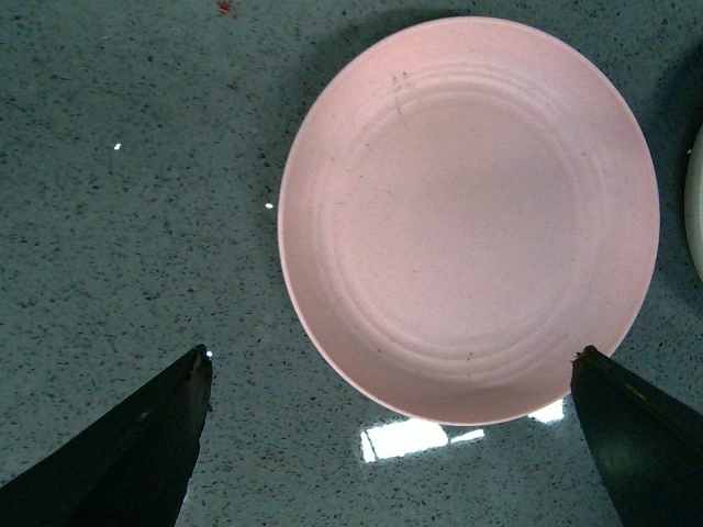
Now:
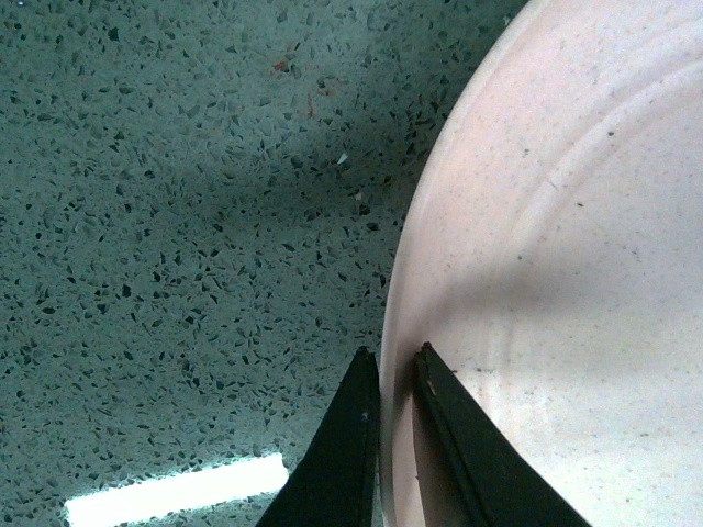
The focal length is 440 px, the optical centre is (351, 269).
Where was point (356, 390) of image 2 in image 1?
on the gripper
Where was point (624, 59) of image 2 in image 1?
[376, 104]
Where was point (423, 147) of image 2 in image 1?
[293, 130]
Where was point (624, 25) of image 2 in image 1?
[375, 90]
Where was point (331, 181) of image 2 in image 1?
[249, 140]
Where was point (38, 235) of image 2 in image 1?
[95, 149]
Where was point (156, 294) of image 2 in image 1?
[155, 185]
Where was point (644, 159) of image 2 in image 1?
[387, 147]
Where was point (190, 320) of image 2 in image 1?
[172, 200]
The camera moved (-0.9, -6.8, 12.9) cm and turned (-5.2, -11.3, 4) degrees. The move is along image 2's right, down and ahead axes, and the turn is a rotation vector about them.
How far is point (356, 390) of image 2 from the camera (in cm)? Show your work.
Match in image 1: it moves with the camera, so can't triangulate
Depth ≈ 8.1 cm
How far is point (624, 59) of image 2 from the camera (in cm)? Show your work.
Match in image 1: (376, 104)
Lens distortion: small
Without the rotation = (376, 104) rotated by (5.2, 11.3, -4) degrees = (454, 46)
Disparity in x = 454 - 624 = -170 px
Pixels from centre = 454 - 351 = 103 px
Depth = (focal length × move right - pixels from centre × move ahead) / disparity = (440 × (-0.9) - 103 × 12.9) / (-170) = (-396 - 1328.7) / (-170) = -1724.7 / (-170) = 10.1 cm
